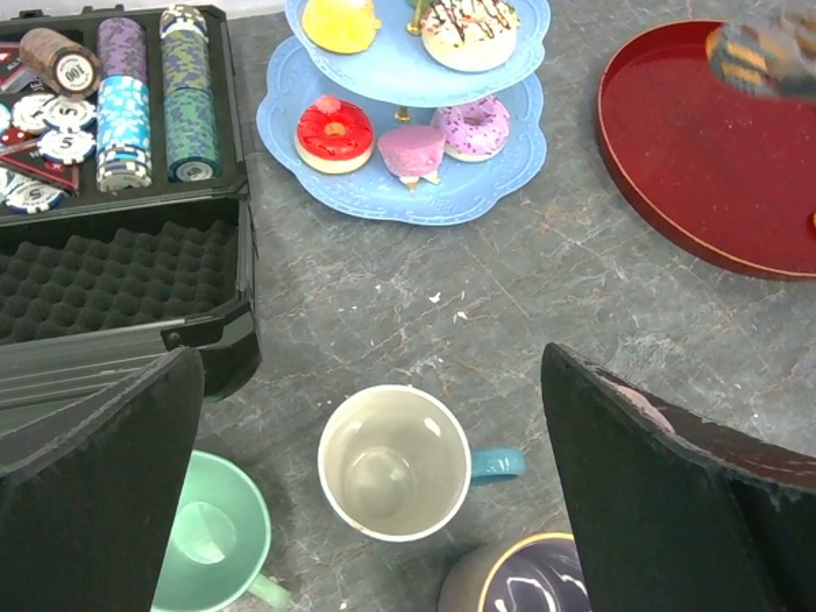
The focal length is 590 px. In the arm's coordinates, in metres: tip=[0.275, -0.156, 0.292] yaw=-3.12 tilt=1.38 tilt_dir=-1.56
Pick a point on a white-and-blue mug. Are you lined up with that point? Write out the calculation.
White-and-blue mug: at (402, 465)
Spot straight below the gripper: (346, 512)
Error right in the picture ~ 0.039 m
Error up in the picture ~ 0.032 m
Picture right, in the arm's axes = (cos(yaw), sin(yaw)) = (cos(-3.12), sin(-3.12)) = (-1.000, -0.022)
Picture up, in the arm's axes = (-sin(yaw), cos(yaw)) = (0.022, -1.000)
Move = error right * picture right + error up * picture up = 0.039 * (-1.000, -0.022) + 0.032 * (0.022, -1.000) = (-0.038, -0.033) m
Target = tip + move = (0.275, -0.156) + (-0.038, -0.033) = (0.237, -0.189) m
Distance to move = sqrt((-0.038)**2 + (-0.033)**2) = 0.050 m
Lined up (within 0.02 m)? 0.050 >= 0.02, so no
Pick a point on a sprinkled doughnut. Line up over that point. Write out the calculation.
Sprinkled doughnut: at (474, 121)
Spot straight below the gripper: (346, 512)
Error right in the picture ~ 0.107 m
Error up in the picture ~ 0.321 m
Picture right, in the arm's axes = (cos(yaw), sin(yaw)) = (cos(-3.12), sin(-3.12)) = (-1.000, -0.022)
Picture up, in the arm's axes = (-sin(yaw), cos(yaw)) = (0.022, -1.000)
Move = error right * picture right + error up * picture up = 0.107 * (-1.000, -0.022) + 0.321 * (0.022, -1.000) = (-0.100, -0.323) m
Target = tip + move = (0.275, -0.156) + (-0.100, -0.323) = (0.175, -0.479) m
Distance to move = sqrt((-0.100)**2 + (-0.323)**2) = 0.338 m
Already lined up (within 0.02 m)? 0.338 >= 0.02, so no
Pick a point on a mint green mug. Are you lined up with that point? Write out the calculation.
Mint green mug: at (221, 529)
Spot straight below the gripper: (346, 512)
Error right in the picture ~ -0.076 m
Error up in the picture ~ -0.012 m
Picture right, in the arm's axes = (cos(yaw), sin(yaw)) = (cos(-3.12), sin(-3.12)) = (-1.000, -0.022)
Picture up, in the arm's axes = (-sin(yaw), cos(yaw)) = (0.022, -1.000)
Move = error right * picture right + error up * picture up = -0.076 * (-1.000, -0.022) + (-0.012) * (0.022, -1.000) = (0.076, 0.014) m
Target = tip + move = (0.275, -0.156) + (0.076, 0.014) = (0.351, -0.142) m
Distance to move = sqrt(0.076**2 + 0.014**2) = 0.077 m
Lined up (within 0.02 m)? 0.077 >= 0.02, so no
